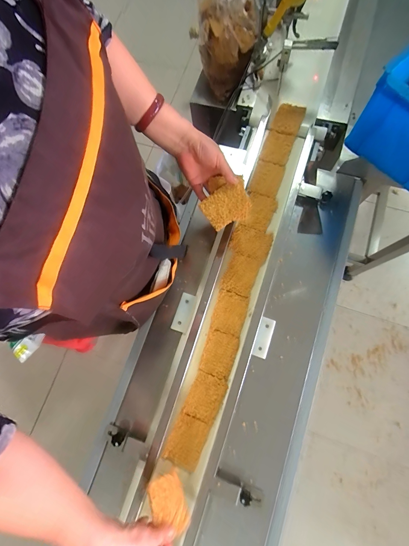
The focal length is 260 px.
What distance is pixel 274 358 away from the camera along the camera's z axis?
21.39 inches

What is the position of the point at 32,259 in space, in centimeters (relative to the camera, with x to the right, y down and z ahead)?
(-12.4, -0.9, 18.8)

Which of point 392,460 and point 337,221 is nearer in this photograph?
point 337,221

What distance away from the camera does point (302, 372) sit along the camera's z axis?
523 mm

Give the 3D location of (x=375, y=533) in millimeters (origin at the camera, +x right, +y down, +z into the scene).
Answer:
(675, 1029, 998)

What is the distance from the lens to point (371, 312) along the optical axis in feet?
4.102

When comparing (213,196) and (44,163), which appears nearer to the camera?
(44,163)

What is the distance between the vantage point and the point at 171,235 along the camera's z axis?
53.0 cm

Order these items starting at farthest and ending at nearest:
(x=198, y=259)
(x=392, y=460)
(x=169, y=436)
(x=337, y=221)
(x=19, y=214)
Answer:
(x=392, y=460) → (x=198, y=259) → (x=337, y=221) → (x=169, y=436) → (x=19, y=214)

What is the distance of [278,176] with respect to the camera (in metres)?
0.639

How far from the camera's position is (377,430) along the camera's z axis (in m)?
1.072

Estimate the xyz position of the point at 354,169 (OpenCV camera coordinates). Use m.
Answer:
(0.350, -0.239, 0.617)

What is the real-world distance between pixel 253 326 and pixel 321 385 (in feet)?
2.714

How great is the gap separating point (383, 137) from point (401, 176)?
3.46 inches

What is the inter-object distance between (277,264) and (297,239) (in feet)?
0.257

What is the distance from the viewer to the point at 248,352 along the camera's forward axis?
1.812ft

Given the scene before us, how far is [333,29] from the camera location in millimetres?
742

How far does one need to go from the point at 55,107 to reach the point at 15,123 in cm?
3.0

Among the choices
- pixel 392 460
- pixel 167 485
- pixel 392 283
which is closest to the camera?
pixel 167 485

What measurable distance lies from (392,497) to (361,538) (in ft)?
0.651

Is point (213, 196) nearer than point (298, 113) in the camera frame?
Yes

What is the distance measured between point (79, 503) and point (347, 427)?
3.837 ft

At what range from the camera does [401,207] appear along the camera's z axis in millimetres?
1388
